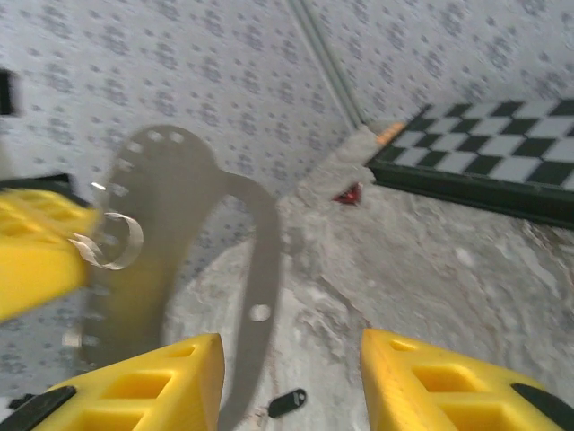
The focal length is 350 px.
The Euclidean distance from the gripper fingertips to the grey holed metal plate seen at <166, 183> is 0.093 metres.
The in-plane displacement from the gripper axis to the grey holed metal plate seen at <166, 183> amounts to 0.053 metres to the left and 0.020 metres up.
